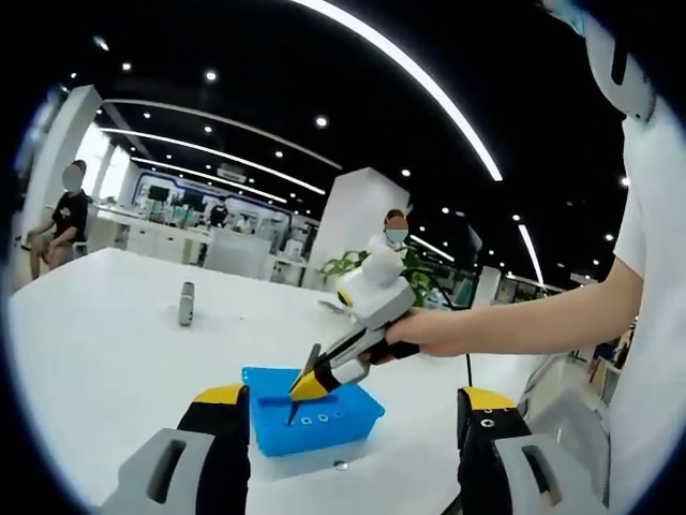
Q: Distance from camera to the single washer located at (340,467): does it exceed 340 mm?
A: no
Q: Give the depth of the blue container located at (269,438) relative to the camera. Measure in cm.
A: 17.3
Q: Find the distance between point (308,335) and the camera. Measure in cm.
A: 59.6
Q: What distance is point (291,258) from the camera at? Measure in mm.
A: 3086
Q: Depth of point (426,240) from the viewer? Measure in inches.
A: 168.8
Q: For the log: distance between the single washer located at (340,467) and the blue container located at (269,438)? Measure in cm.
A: 9.4
